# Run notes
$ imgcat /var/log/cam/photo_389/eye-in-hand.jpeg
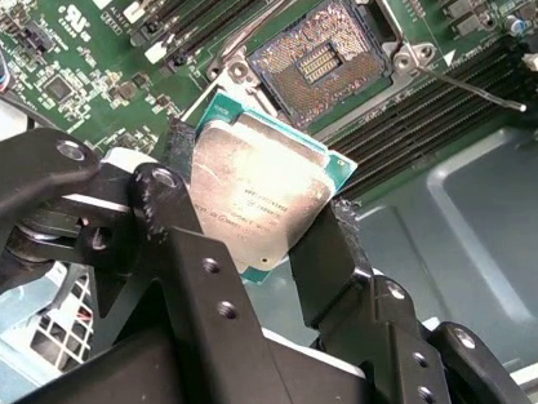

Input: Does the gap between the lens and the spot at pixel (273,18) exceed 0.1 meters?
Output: Yep
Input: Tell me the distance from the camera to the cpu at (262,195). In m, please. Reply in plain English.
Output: From the lens, the cpu at (262,195) is about 0.146 meters away.
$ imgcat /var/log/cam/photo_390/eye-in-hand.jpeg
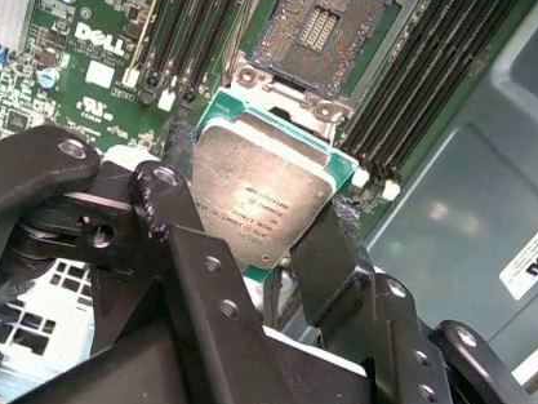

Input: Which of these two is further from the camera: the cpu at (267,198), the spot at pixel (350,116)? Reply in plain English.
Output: Given the cpu at (267,198) and the spot at pixel (350,116), the farther one from the lens is the spot at pixel (350,116).
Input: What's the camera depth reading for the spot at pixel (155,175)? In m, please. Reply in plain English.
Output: The spot at pixel (155,175) lies at roughly 0.112 meters from the camera.
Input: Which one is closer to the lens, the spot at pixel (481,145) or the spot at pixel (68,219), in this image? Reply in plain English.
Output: Of the spot at pixel (481,145) and the spot at pixel (68,219), the camera is closer to the spot at pixel (68,219).
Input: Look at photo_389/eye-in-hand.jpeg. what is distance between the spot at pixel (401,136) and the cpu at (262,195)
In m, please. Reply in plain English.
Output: The spot at pixel (401,136) and the cpu at (262,195) are 0.171 meters apart.
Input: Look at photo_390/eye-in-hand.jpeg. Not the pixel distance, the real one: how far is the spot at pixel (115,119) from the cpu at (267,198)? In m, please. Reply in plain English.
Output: The distance from the spot at pixel (115,119) to the cpu at (267,198) is 0.166 meters.
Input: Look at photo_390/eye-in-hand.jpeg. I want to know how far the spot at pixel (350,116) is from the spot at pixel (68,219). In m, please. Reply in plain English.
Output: A string stretched from the spot at pixel (350,116) to the spot at pixel (68,219) would measure 0.207 meters.
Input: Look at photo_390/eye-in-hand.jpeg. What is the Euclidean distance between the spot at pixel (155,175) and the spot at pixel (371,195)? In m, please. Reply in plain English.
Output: The distance from the spot at pixel (155,175) to the spot at pixel (371,195) is 0.223 meters.
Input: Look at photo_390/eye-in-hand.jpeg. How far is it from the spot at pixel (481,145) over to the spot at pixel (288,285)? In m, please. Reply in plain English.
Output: As the crow flies, the spot at pixel (481,145) to the spot at pixel (288,285) is 0.165 meters.
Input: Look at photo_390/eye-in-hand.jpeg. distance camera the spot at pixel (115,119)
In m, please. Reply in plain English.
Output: The camera is separated from the spot at pixel (115,119) by 0.281 meters.
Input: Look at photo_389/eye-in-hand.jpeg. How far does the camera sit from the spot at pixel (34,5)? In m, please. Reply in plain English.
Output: The spot at pixel (34,5) lies at roughly 0.248 meters from the camera.
